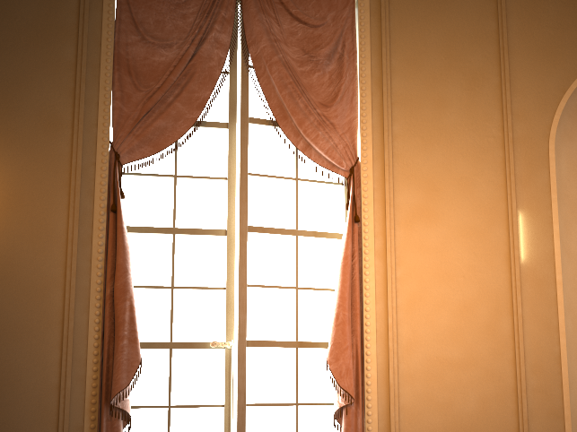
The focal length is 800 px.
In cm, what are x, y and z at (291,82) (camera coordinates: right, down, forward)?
(2, -73, 450)

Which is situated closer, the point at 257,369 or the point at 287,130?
the point at 257,369

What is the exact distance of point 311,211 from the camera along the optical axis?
4.51 metres

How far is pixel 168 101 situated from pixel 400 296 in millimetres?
1594

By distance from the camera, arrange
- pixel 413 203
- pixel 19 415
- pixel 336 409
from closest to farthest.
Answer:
pixel 19 415 → pixel 336 409 → pixel 413 203

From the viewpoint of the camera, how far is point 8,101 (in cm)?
411

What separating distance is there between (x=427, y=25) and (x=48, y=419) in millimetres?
2872

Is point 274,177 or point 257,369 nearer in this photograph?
point 257,369

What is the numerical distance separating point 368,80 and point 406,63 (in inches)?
9.4

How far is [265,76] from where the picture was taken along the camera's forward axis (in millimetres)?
4516

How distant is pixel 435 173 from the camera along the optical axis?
14.1ft

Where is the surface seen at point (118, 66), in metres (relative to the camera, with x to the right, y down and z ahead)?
(-0.87, -0.77, 4.36)

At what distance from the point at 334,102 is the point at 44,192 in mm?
1563

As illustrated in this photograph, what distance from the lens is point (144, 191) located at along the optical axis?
4472mm

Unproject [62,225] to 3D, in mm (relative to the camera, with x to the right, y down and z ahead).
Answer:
(-1090, 53, 4055)

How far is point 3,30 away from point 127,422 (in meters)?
2.00

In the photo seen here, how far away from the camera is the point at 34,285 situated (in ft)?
12.9

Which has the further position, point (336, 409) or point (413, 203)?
point (413, 203)

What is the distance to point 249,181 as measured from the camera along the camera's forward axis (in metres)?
4.44

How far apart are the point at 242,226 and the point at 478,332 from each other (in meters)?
1.38

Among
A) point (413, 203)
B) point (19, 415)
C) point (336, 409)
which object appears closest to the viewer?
point (19, 415)

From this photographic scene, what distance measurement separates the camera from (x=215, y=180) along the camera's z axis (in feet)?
14.9

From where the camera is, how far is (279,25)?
4.61 metres
